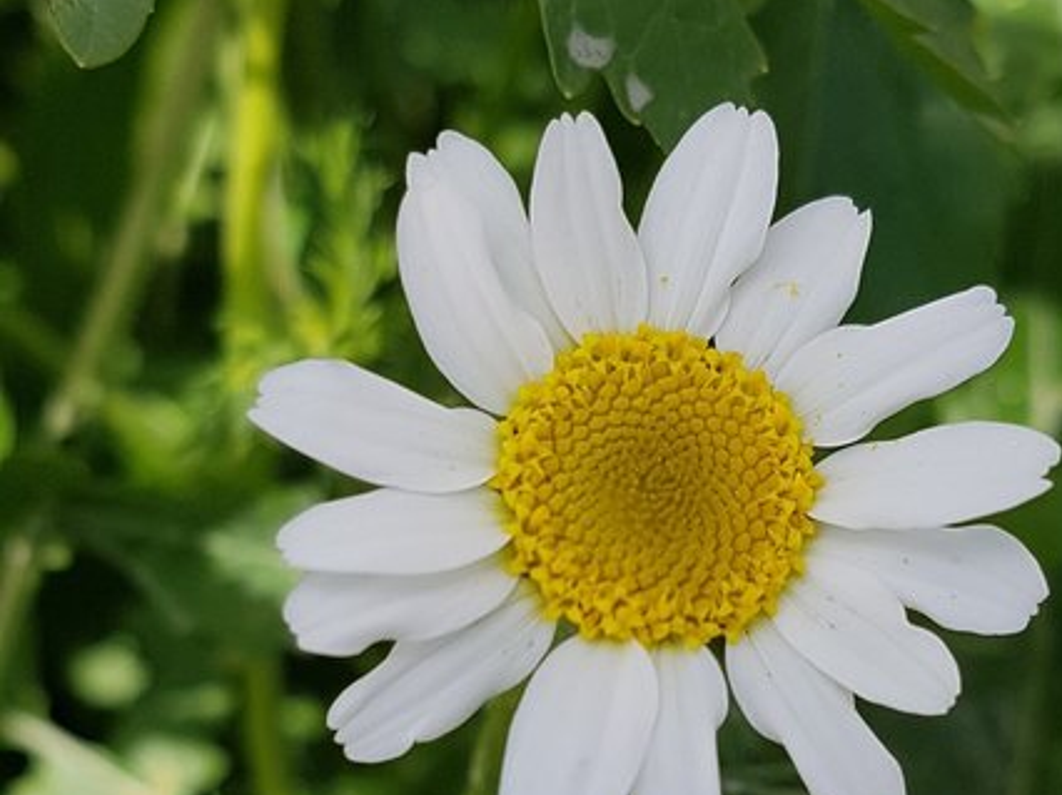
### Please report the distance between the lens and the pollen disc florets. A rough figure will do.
Approximately 15 cm.

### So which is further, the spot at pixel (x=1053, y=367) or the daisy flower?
The spot at pixel (x=1053, y=367) is more distant.

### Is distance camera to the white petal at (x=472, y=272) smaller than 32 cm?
Yes.

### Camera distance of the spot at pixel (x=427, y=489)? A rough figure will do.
Looks like 14 cm.

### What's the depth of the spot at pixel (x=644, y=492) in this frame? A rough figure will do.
About 15 cm.

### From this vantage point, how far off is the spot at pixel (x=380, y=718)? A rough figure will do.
The camera is 14 cm from the spot at pixel (x=380, y=718).

